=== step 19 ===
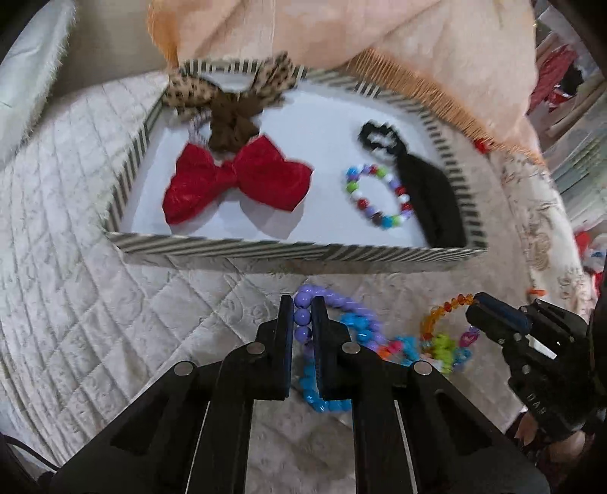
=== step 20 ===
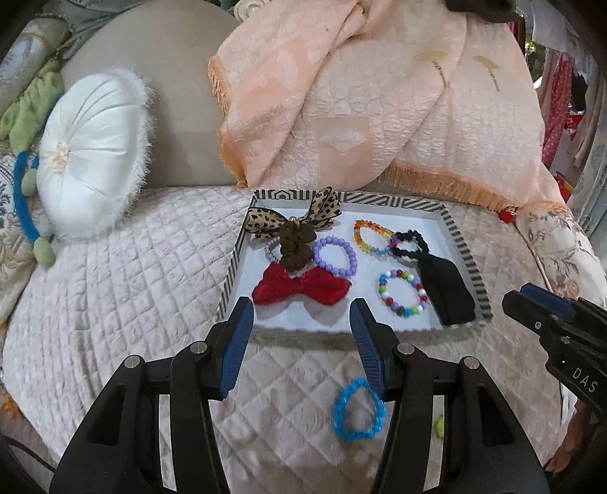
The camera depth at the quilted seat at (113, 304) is 26 centimetres.
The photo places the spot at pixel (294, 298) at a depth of 28 centimetres.
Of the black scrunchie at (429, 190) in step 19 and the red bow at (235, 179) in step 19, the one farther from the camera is the black scrunchie.
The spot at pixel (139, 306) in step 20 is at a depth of 26 centimetres.
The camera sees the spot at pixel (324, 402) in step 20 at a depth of 20 centimetres.
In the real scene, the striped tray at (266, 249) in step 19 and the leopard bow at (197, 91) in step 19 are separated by 17 centimetres, point to point.
